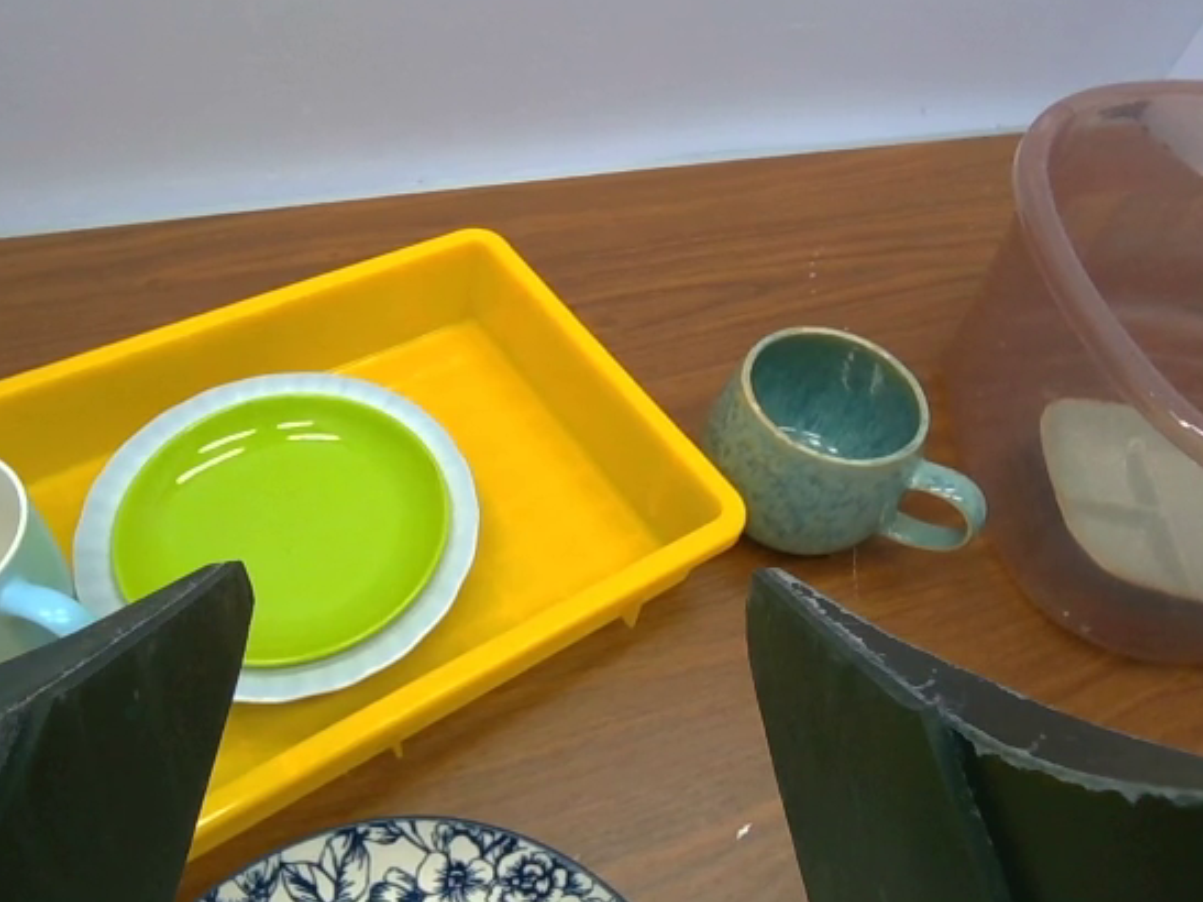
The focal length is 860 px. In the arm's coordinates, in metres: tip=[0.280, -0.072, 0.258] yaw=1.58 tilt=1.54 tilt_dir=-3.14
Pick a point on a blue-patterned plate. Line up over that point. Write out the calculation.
Blue-patterned plate: pixel (447, 892)
Spot straight below the gripper: (475, 881)
Offset right in the image ≈ -0.010 m
Offset up in the image ≈ -0.003 m
Image right, in the arm's axes = (cos(yaw), sin(yaw)) = (cos(1.58), sin(1.58)) = (-0.009, 1.000)
Image up, in the arm's axes = (-sin(yaw), cos(yaw)) = (-1.000, -0.009)
Move = offset right · image right + offset up · image up = -0.010 · (-0.009, 1.000) + (-0.003) · (-1.000, -0.009) = (0.003, -0.010) m
Target = tip + move = (0.280, -0.072) + (0.003, -0.010) = (0.283, -0.082) m
Distance to move = √(0.003² + (-0.010)²) = 0.010 m
Lined up before the move (within 0.02 m)? 0.010 < 0.02, so yes
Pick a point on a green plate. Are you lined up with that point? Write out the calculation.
Green plate: pixel (311, 489)
Spot straight below the gripper: (475, 881)
Offset right in the image ≈ -0.088 m
Offset up in the image ≈ 0.183 m
Image right, in the arm's axes = (cos(yaw), sin(yaw)) = (cos(1.58), sin(1.58)) = (-0.009, 1.000)
Image up, in the arm's axes = (-sin(yaw), cos(yaw)) = (-1.000, -0.009)
Move = offset right · image right + offset up · image up = -0.088 · (-0.009, 1.000) + 0.183 · (-1.000, -0.009) = (-0.182, -0.090) m
Target = tip + move = (0.280, -0.072) + (-0.182, -0.090) = (0.098, -0.162) m
Distance to move = √((-0.182)² + (-0.090)²) = 0.203 m
Lined up (within 0.02 m)? 0.203 ≥ 0.02, so no
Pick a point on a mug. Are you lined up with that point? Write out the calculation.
Mug: pixel (819, 427)
Spot straight below the gripper: (475, 881)
Offset right in the image ≈ 0.185 m
Offset up in the image ≈ 0.243 m
Image right, in the arm's axes = (cos(yaw), sin(yaw)) = (cos(1.58), sin(1.58)) = (-0.009, 1.000)
Image up, in the arm's axes = (-sin(yaw), cos(yaw)) = (-1.000, -0.009)
Move = offset right · image right + offset up · image up = 0.185 · (-0.009, 1.000) + 0.243 · (-1.000, -0.009) = (-0.245, 0.183) m
Target = tip + move = (0.280, -0.072) + (-0.245, 0.183) = (0.035, 0.111) m
Distance to move = √((-0.245)² + 0.183²) = 0.306 m
Lined up (within 0.02 m)? 0.306 ≥ 0.02, so no
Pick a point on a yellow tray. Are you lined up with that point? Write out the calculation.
Yellow tray: pixel (603, 504)
Spot straight below the gripper: (475, 881)
Offset right in the image ≈ 0.062 m
Offset up in the image ≈ 0.198 m
Image right, in the arm's axes = (cos(yaw), sin(yaw)) = (cos(1.58), sin(1.58)) = (-0.009, 1.000)
Image up, in the arm's axes = (-sin(yaw), cos(yaw)) = (-1.000, -0.009)
Move = offset right · image right + offset up · image up = 0.062 · (-0.009, 1.000) + 0.198 · (-1.000, -0.009) = (-0.199, 0.060) m
Target = tip + move = (0.280, -0.072) + (-0.199, 0.060) = (0.081, -0.012) m
Distance to move = √((-0.199)² + 0.060²) = 0.208 m
Lined up (within 0.02 m)? 0.208 ≥ 0.02, so no
